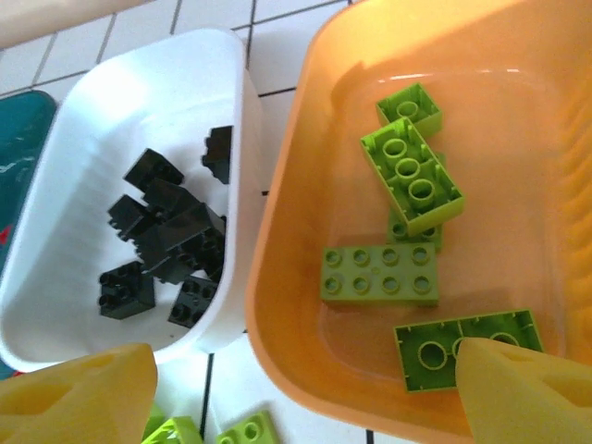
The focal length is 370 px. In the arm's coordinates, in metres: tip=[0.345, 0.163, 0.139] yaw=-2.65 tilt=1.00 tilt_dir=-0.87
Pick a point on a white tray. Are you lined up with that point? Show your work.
White tray: at (159, 96)
Spot straight below the gripper: (367, 390)
Offset right in the image ≈ -0.157 m
Offset up in the image ≈ 0.244 m
Image right, in the arm's axes = (cos(yaw), sin(yaw)) = (cos(-2.65), sin(-2.65)) = (-0.882, -0.472)
Image up, in the arm's axes = (-sin(yaw), cos(yaw)) = (0.472, -0.882)
Move = offset right × image right + offset up × image up = -0.157 × (-0.882, -0.472) + 0.244 × (0.472, -0.882) = (0.254, -0.141) m
New position = tip + move = (0.345, 0.163) + (0.254, -0.141) = (0.599, 0.022) m
Length of the move = √(0.254² + (-0.141)²) = 0.291 m
Lined up (within 0.02 m)? 0.291 ≥ 0.02, so no
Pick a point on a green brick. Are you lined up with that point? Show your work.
Green brick: at (381, 273)
Spot straight below the gripper: (367, 390)
Offset right in the image ≈ 0.014 m
Offset up in the image ≈ 0.058 m
Image right, in the arm's axes = (cos(yaw), sin(yaw)) = (cos(-2.65), sin(-2.65)) = (-0.882, -0.472)
Image up, in the arm's axes = (-sin(yaw), cos(yaw)) = (0.472, -0.882)
Move = offset right × image right + offset up × image up = 0.014 × (-0.882, -0.472) + 0.058 × (0.472, -0.882) = (0.015, -0.058) m
New position = tip + move = (0.345, 0.163) + (0.015, -0.058) = (0.360, 0.105) m
Length of the move = √(0.015² + (-0.058)²) = 0.060 m
Lined up (within 0.02 m)? 0.060 ≥ 0.02, so no
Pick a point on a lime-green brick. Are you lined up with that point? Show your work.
Lime-green brick: at (412, 104)
Spot straight below the gripper: (367, 390)
Offset right in the image ≈ 0.048 m
Offset up in the image ≈ 0.165 m
Image right, in the arm's axes = (cos(yaw), sin(yaw)) = (cos(-2.65), sin(-2.65)) = (-0.882, -0.472)
Image up, in the arm's axes = (-sin(yaw), cos(yaw)) = (0.472, -0.882)
Move = offset right × image right + offset up × image up = 0.048 × (-0.882, -0.472) + 0.165 × (0.472, -0.882) = (0.036, -0.168) m
New position = tip + move = (0.345, 0.163) + (0.036, -0.168) = (0.381, -0.005) m
Length of the move = √(0.036² + (-0.168)²) = 0.172 m
Lined up (within 0.02 m)? 0.172 ≥ 0.02, so no
